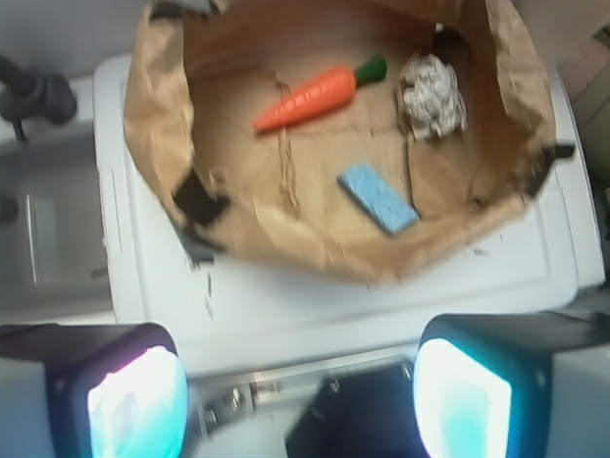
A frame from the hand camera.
- How much farther from the camera is the spot at pixel (567, 241) than the spot at pixel (403, 391)?
- 0.038 m
- Let me know the depth of the spot at pixel (417, 116).
- 0.255 m
- Taking 0.2 m as the threshold, is the spot at pixel (342, 29) beyond it from the camera?
- yes
- Camera-to-spot at pixel (496, 121) range?
- 0.246 m
- Estimate the distance from the camera to the spot at pixel (225, 138).
- 0.278 m
- Estimate how far from the lens the spot at pixel (245, 130) is.
- 0.279 m
